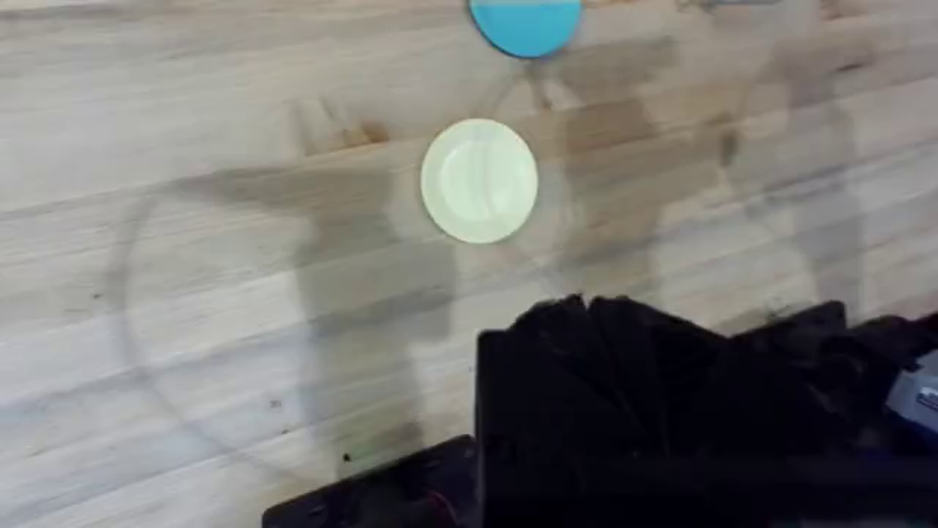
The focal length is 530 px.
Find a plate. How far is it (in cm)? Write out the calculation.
Pixel: (479, 167)
Opposite edges: (479, 119), (479, 242)
Apparent size = 242 - 119 = 123 px
Actual size ≈ 11.4 cm
Depth = focal length × actual size / apparent size = 530 × 11.4 / 123 = 49.1 cm
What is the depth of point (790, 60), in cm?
61.1
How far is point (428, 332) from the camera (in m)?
0.50
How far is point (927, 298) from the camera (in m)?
0.72
